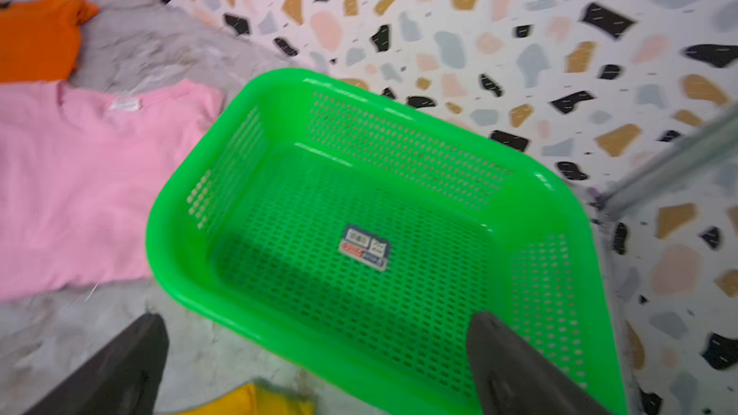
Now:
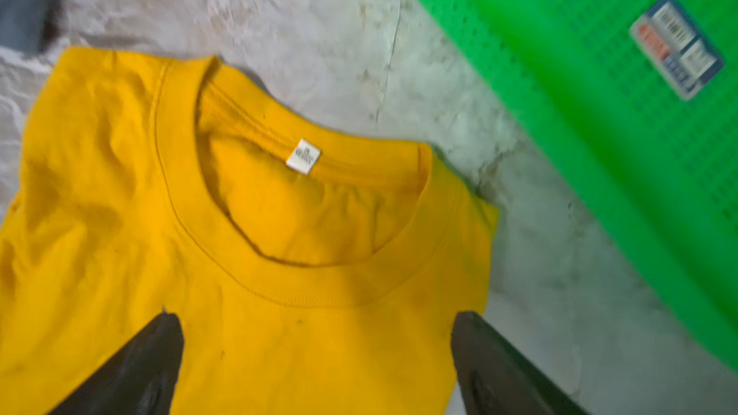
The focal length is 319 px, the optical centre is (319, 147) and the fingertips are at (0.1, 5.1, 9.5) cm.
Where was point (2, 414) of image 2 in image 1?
out of view
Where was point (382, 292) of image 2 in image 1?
out of view
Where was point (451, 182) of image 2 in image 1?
[273, 402]
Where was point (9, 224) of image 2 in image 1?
out of view
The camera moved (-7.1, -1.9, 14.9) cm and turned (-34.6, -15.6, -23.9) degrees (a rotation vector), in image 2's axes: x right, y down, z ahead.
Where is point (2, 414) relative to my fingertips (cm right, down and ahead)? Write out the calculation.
In image 1: out of view, so can't triangulate
Estimated depth: about 17.5 cm
Right of the camera: about -17.5 cm
Down from the camera: about 13.7 cm
Offset = (right, down, depth) - fingertips = (-17.5, 13.7, 17.5) - (0.1, 5.1, 9.5) = (-17.6, 8.6, 8.0) cm
Between the fingers? no
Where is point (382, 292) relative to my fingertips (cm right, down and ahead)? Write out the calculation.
In image 1: out of view, so can't triangulate
Estimated depth: about 17.7 cm
Right of the camera: about 3.5 cm
Down from the camera: about 7.5 cm
Offset = (right, down, depth) - fingertips = (3.5, 7.5, 17.7) - (0.1, 5.1, 9.5) = (3.4, 2.4, 8.2) cm
Between the fingers? no
